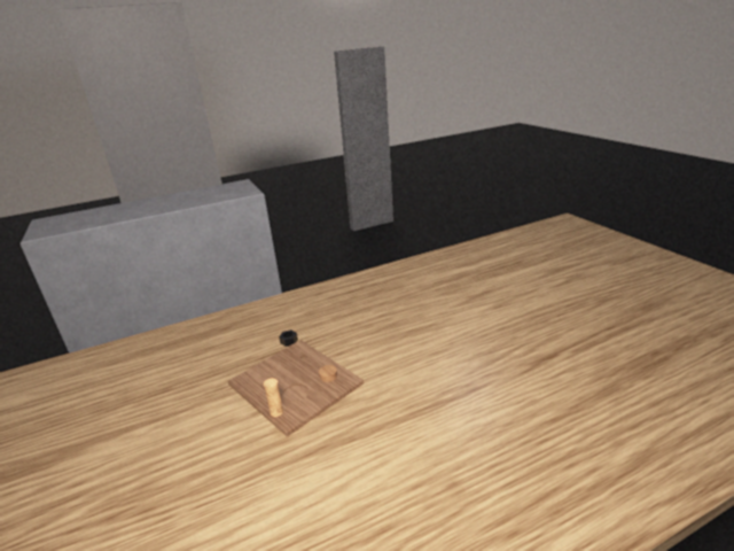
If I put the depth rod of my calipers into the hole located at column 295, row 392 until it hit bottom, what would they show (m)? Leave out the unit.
0.004
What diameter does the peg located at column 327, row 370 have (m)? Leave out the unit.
0.031
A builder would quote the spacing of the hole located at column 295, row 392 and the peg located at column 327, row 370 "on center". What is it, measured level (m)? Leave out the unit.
0.066
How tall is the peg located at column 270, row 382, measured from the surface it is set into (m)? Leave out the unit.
0.060
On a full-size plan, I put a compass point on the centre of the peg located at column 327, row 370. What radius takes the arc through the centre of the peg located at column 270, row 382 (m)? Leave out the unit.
0.113
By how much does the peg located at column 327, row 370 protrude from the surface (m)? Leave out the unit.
0.012
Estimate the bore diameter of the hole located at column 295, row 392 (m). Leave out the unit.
0.045
